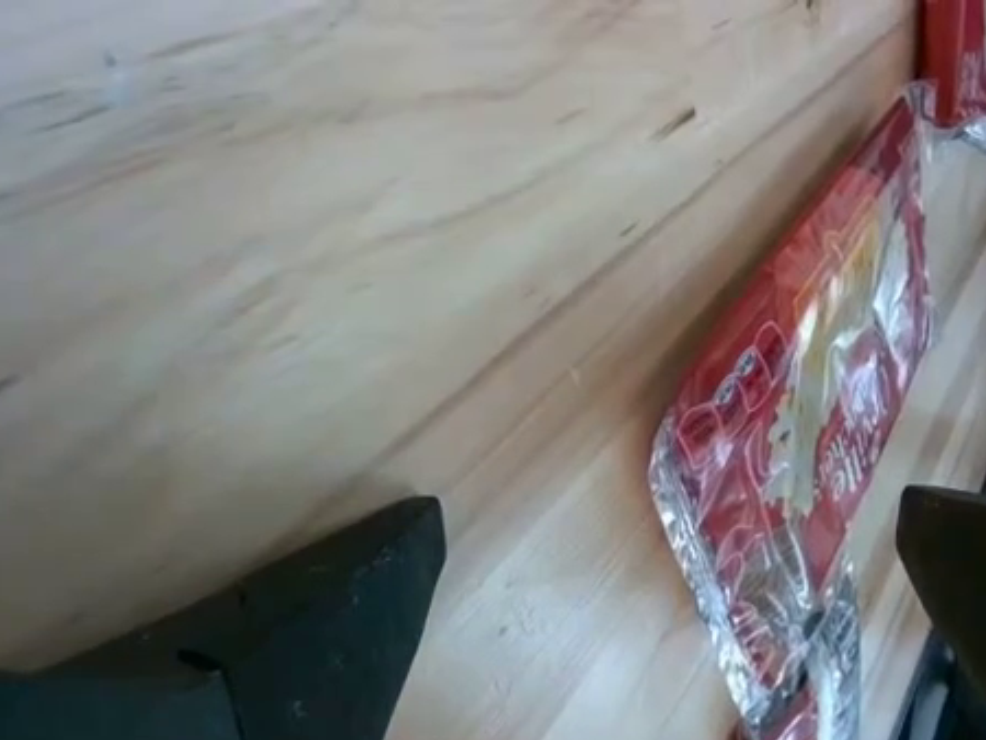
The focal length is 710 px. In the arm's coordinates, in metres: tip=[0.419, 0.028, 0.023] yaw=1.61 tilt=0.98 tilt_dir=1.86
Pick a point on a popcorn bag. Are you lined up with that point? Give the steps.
Popcorn bag: pixel (796, 331)
Where the gripper would land, going straight down: (555, 503)
Gap right in the picture ~ 0.081 m
Gap up in the picture ~ 0.027 m
Picture right, in the arm's axes = (cos(yaw), sin(yaw)) = (cos(1.61), sin(1.61)) = (-0.039, 0.999)
Picture up, in the arm's axes = (-sin(yaw), cos(yaw)) = (-0.999, -0.039)
Move = gap right * picture right + gap up * picture up = 0.081 * (-0.039, 0.999) + 0.027 * (-0.999, -0.039) = (-0.030, 0.080) m
New position = tip + move = (0.419, 0.028) + (-0.030, 0.080) = (0.389, 0.108) m
Distance to move = sqrt((-0.030)**2 + 0.080**2) = 0.085 m
Lined up (within 0.02 m)? 0.085 >= 0.02, so no
